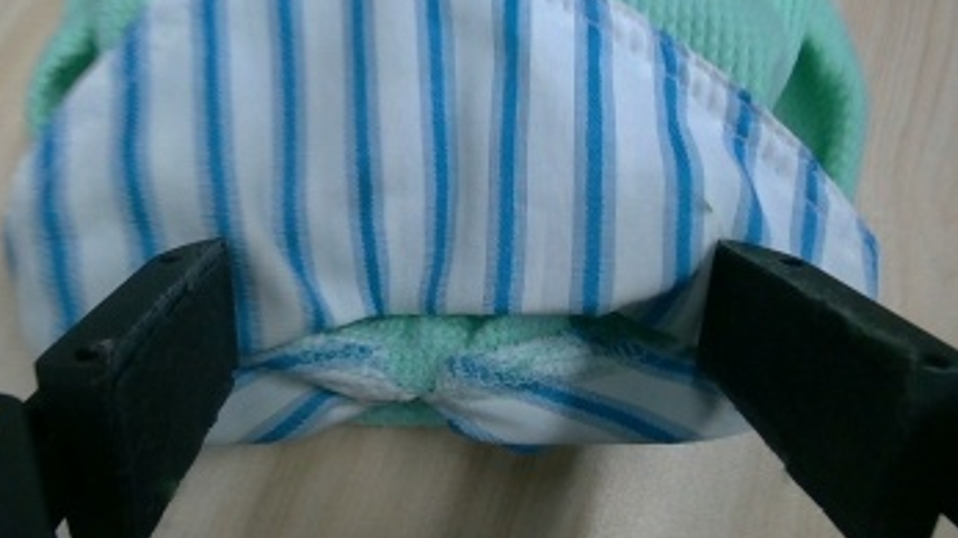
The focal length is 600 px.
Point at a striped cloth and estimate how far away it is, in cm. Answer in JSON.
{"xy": [382, 106], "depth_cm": 8.9}
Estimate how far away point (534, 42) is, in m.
0.09
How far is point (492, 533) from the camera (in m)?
0.12
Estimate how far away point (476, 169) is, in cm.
8.9
